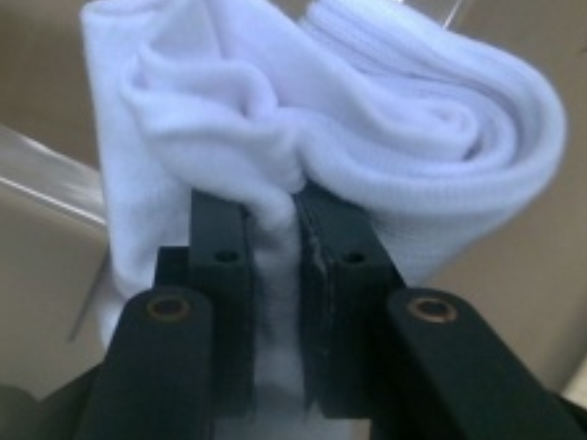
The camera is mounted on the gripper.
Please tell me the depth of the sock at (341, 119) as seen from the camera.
93 millimetres
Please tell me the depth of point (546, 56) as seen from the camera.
157 millimetres
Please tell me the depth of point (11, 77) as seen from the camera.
144 millimetres
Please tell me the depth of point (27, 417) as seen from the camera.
54 millimetres
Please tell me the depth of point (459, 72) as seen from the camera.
95 millimetres
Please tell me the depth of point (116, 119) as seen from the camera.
93 millimetres
